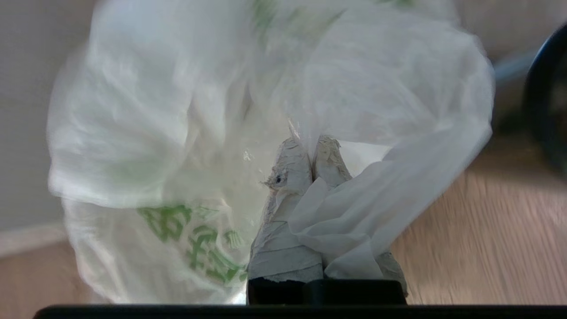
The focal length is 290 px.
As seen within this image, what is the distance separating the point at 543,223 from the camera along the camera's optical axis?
525 millimetres

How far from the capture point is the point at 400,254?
601 millimetres

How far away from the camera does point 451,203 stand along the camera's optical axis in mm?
576

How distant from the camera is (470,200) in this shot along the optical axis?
1.854 ft

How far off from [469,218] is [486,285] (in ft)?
0.430

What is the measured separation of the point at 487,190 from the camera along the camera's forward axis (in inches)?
21.92

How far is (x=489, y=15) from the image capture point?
56.9 cm

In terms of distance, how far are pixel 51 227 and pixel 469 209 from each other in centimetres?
122.3

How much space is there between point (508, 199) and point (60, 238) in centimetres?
125.1

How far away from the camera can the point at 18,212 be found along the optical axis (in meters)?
1.011

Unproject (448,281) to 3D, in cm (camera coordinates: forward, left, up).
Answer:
(57.1, -33.2, -24.6)

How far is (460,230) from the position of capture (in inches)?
22.37

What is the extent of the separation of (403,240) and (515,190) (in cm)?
22.8

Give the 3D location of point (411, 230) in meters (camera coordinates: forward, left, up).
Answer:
(0.586, -0.262, -0.145)

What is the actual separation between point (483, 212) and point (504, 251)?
0.265ft

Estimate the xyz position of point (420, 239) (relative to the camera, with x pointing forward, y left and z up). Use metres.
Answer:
(0.592, -0.283, -0.167)

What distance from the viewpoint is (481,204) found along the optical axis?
55.8 cm

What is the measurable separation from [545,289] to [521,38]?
18.77 inches
